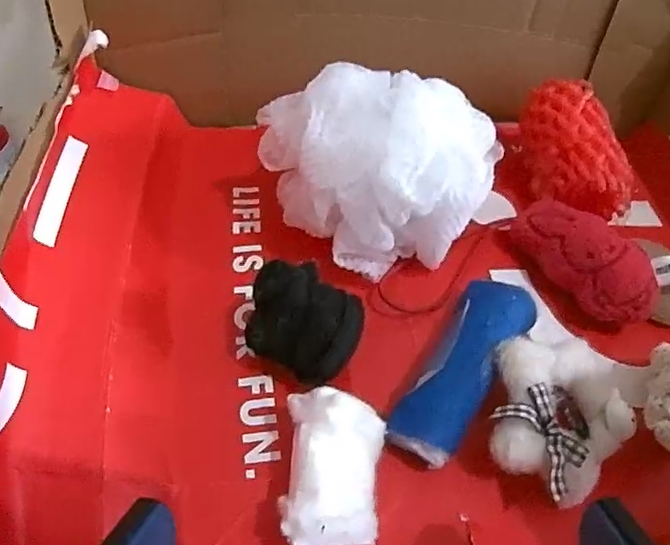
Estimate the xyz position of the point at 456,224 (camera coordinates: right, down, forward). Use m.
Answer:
(0.046, -0.019, 0.184)

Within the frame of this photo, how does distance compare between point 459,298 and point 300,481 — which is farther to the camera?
point 459,298

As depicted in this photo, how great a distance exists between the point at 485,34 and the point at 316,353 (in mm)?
201

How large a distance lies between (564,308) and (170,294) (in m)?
0.170

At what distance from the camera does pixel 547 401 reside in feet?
0.477

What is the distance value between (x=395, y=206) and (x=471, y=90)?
0.144 m

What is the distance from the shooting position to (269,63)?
0.807 ft

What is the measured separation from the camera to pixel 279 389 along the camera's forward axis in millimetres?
172

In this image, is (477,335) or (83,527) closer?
(83,527)

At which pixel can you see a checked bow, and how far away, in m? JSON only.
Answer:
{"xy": [552, 414], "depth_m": 0.144}

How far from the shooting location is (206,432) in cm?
16.0

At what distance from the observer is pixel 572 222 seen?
198 mm

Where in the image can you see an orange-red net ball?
(571, 150)

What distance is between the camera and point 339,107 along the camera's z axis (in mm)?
173

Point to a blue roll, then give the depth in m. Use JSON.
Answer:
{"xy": [463, 367], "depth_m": 0.160}

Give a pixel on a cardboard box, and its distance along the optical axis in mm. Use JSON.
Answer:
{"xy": [343, 6], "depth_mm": 225}

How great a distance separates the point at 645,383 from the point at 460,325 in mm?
80

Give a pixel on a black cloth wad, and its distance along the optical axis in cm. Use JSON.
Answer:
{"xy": [302, 319], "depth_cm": 15.9}

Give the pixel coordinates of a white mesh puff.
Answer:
(379, 162)

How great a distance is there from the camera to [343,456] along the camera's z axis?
0.136 meters

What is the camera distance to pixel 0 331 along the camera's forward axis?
0.132 meters

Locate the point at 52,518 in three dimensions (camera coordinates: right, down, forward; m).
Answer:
(-0.088, 0.069, 0.117)

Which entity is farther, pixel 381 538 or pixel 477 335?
pixel 477 335
